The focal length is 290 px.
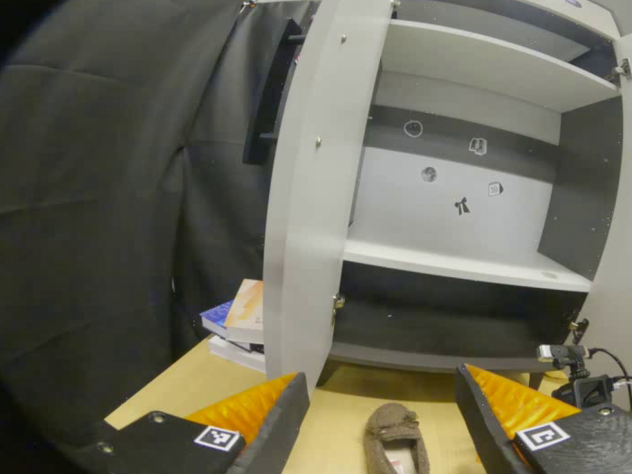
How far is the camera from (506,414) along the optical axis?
2.94 inches

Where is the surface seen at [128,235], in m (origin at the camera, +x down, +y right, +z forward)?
(-0.001, -0.685, 0.883)

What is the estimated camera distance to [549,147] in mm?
500

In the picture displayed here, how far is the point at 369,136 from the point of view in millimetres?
636

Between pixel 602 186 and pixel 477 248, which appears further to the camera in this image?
pixel 477 248

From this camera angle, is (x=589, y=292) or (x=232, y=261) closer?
(x=589, y=292)

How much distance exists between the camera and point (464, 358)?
0.429m

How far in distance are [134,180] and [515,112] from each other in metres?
1.181

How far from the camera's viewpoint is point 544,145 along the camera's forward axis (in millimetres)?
503

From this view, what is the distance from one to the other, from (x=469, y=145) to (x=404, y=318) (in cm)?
47.6

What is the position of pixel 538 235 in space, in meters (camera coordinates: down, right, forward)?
(-0.001, 0.551, 0.566)

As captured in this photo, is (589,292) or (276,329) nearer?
(276,329)

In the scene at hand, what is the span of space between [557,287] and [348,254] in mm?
368

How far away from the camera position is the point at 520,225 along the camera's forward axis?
1.890ft

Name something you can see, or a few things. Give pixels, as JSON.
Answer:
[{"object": "cabinet", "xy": [463, 262]}, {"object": "table", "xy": [337, 451]}]

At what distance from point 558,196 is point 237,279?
1.121 meters

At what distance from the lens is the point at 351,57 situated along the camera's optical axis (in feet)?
0.683

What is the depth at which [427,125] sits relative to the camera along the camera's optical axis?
23.17 inches
